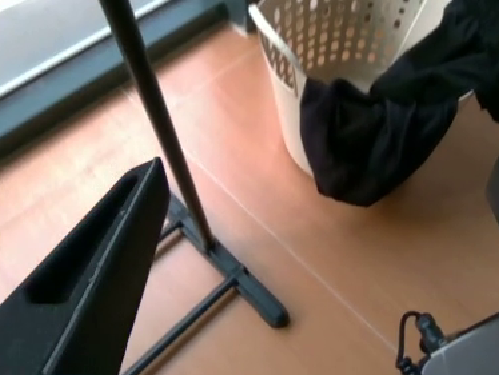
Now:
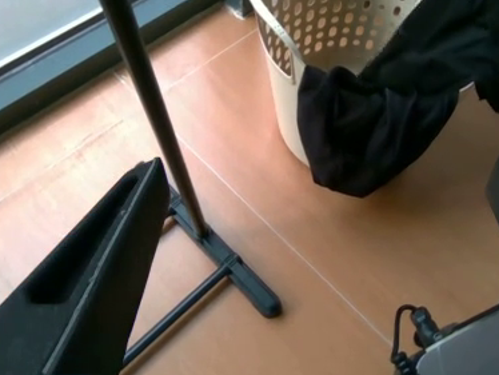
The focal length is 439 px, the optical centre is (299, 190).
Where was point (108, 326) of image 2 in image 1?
on the gripper
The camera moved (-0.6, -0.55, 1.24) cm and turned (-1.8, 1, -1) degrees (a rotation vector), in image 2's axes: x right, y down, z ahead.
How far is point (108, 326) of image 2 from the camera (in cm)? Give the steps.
Same point in image 1: it moves with the camera, so can't triangulate
Depth by eye ≈ 15.2 cm
